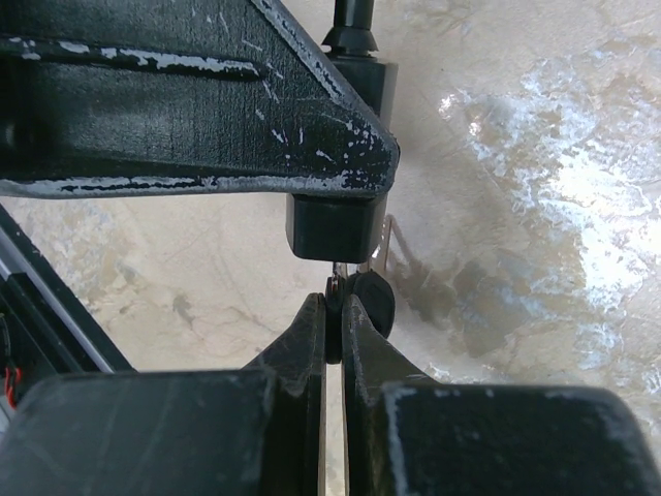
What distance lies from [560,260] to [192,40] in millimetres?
160

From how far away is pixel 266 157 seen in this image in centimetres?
8.3

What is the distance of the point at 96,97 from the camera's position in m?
0.073

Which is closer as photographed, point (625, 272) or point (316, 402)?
point (316, 402)

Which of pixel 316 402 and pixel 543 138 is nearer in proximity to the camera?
pixel 316 402

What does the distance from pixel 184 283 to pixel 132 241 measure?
0.057 meters

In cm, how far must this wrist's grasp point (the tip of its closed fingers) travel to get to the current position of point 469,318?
7.5

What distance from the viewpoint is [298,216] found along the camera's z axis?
9.8 cm

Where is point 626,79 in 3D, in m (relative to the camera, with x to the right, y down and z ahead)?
(0.112, -0.068, 0.156)

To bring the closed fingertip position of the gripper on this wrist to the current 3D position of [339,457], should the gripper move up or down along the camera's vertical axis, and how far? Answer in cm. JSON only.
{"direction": "down", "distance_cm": 9.5}

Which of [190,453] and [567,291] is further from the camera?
[567,291]

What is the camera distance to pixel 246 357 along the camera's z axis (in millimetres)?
249

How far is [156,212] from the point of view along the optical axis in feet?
0.902

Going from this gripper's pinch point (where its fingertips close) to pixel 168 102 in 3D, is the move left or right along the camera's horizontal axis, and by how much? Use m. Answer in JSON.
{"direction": "left", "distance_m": 0.031}

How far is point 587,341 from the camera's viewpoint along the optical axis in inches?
6.61

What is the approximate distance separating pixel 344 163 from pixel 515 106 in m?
0.124

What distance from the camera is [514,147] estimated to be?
0.576 feet

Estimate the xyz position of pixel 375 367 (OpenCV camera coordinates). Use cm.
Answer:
(0.7, 2.2, 8.1)

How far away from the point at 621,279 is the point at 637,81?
7.7 cm

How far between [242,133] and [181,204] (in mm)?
203

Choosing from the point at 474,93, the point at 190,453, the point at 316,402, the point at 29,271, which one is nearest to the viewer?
the point at 190,453

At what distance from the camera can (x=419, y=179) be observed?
7.66 inches

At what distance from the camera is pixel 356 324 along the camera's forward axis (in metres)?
0.109

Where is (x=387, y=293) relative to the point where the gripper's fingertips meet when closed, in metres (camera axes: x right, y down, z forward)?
(0.023, 0.000, 0.033)

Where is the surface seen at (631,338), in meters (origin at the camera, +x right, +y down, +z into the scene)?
(0.117, 0.034, 0.161)

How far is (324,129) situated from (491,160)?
0.121 metres

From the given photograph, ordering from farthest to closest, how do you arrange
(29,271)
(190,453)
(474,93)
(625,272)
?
1. (29,271)
2. (474,93)
3. (625,272)
4. (190,453)
